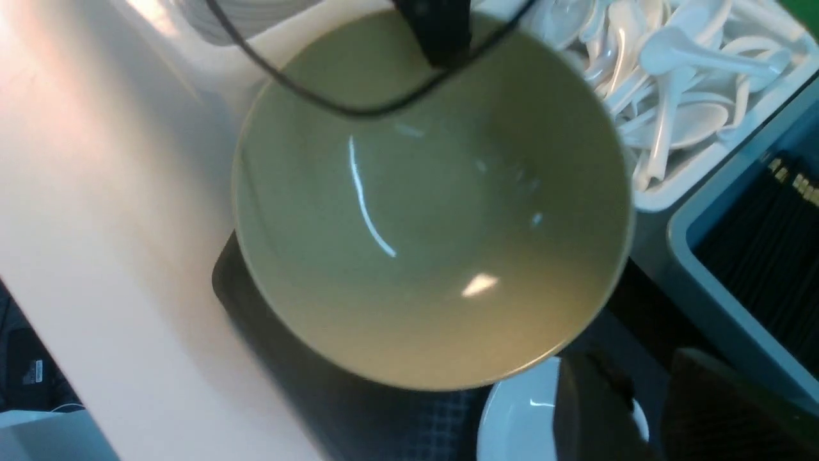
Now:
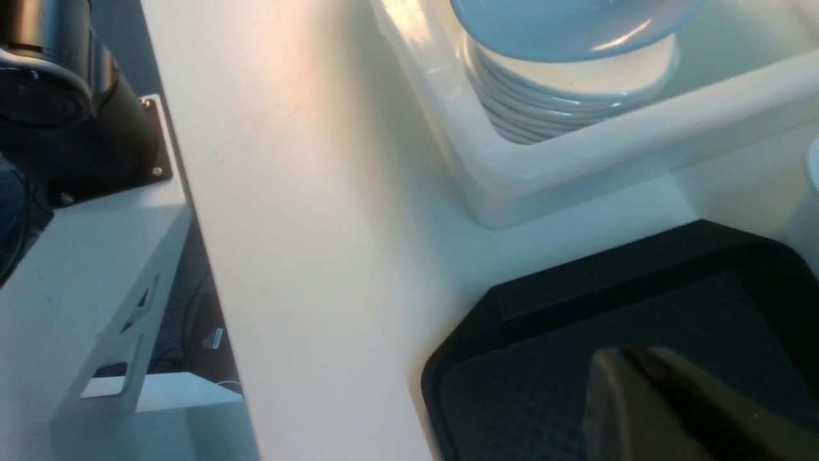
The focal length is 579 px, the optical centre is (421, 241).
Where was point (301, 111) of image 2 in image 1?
[38, 79]
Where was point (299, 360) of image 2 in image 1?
[94, 299]
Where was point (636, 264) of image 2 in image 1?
hidden
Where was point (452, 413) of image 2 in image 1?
[249, 302]
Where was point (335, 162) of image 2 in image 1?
[86, 119]
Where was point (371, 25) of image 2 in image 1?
out of view
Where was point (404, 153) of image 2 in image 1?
[154, 99]
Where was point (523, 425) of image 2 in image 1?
hidden
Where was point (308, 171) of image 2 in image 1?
[60, 132]
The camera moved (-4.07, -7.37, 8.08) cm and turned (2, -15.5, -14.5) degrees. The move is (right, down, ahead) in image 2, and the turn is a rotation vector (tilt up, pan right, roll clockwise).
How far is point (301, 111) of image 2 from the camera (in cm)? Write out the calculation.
Match in image 1: (38, 79)
Lens distortion: small
With the camera's turn undone = (38, 79) rotated by (-2, 15.5, 14.5) degrees = (276, 57)
Parallax in y = 57 - 111 = -54 px
Pixels from centre = 57 - 241 = -184 px
Depth = (focal length * move down - pixels from centre * move ahead) / parallax = (579 * (-7.37) - (-184) * 8.08) / (-54) = (-4267.23 - (-1486.72)) / (-54) = -2780.51 / (-54) = 51.5 cm
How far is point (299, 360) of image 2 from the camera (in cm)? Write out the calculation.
Match in image 1: (94, 299)
Lens distortion: small
With the camera's turn undone = (94, 299) rotated by (-2, 15.5, 14.5) degrees = (269, 255)
Parallax in y = 255 - 360 = -105 px
Pixels from centre = 255 - 241 = 14 px
Depth = (focal length * move down - pixels from centre * move ahead) / parallax = (579 * (-7.37) - 14 * 8.08) / (-105) = (-4267.23 - 113.12) / (-105) = -4380.35 / (-105) = 41.7 cm
